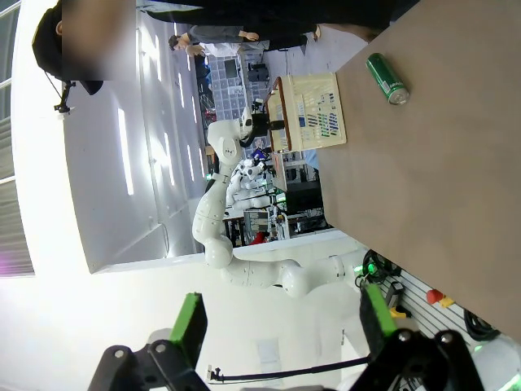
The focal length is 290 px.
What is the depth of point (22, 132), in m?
1.894
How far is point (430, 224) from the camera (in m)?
0.538
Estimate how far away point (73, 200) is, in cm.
204.5
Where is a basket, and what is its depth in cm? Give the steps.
Location: (304, 102)
Edges: (299, 76), (310, 148)
Size in the image = sqrt((310 - 299)**2 + (148 - 76)**2) = 73 px
Physical size ~ 23.9 cm
Distance = focal length * physical size / size in the image = 290 * 23.9 / 73 = 94.9 cm
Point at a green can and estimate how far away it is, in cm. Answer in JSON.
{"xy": [393, 87], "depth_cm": 53.2}
